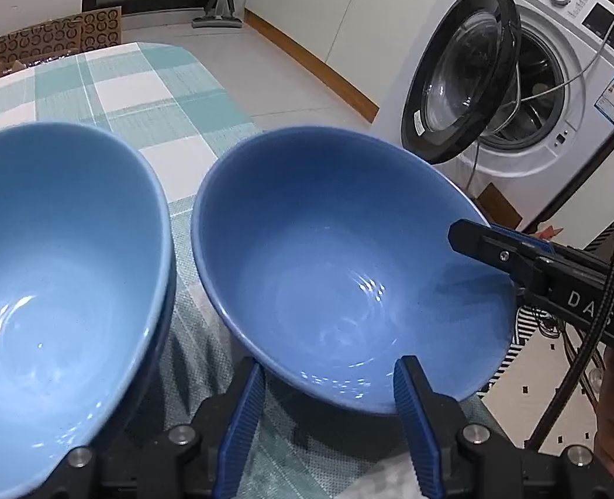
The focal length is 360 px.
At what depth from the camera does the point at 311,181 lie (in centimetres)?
22.1

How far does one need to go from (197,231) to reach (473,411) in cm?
21.1

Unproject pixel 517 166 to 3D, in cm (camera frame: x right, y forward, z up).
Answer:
(54.9, 81.2, 22.8)

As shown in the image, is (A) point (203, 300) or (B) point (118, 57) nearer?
(A) point (203, 300)

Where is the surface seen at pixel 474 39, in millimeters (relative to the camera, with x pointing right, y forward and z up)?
(413, 729, 545)

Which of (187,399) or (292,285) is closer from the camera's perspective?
(187,399)

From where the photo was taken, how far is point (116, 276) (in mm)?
162

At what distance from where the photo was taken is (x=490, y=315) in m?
0.173

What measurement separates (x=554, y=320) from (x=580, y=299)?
1.136m

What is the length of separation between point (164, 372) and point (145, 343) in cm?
10.6

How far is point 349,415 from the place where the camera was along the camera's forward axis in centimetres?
19.5

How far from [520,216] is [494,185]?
11.0cm

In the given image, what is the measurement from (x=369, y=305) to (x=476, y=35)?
853mm

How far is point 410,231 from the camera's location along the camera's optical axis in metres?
0.227

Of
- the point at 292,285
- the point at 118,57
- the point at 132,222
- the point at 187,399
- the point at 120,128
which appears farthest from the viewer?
the point at 118,57

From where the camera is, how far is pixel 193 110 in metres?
0.336

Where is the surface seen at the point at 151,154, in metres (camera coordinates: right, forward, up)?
(-0.135, 0.282, 0.083)

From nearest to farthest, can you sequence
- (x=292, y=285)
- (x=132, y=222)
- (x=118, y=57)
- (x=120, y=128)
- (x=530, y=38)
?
(x=132, y=222), (x=292, y=285), (x=120, y=128), (x=118, y=57), (x=530, y=38)

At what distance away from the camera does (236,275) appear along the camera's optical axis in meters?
0.188

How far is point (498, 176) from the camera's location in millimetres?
859

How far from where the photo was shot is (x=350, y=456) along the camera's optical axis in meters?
0.179

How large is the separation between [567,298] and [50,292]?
0.249m

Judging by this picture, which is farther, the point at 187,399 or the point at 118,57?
the point at 118,57
